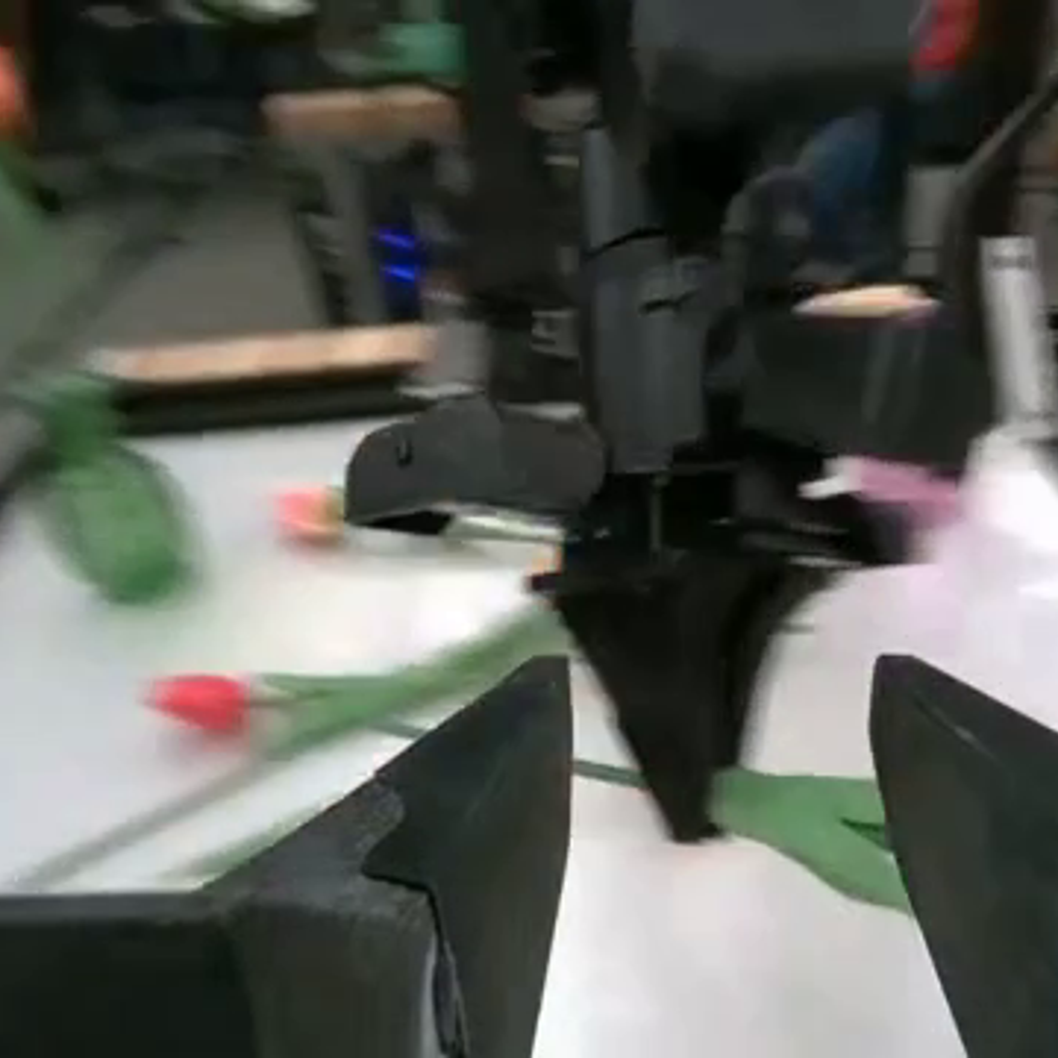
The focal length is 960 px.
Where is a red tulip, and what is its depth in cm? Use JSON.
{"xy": [204, 700], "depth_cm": 47.6}
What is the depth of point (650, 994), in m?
0.360
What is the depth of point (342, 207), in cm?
199.0
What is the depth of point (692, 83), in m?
0.201
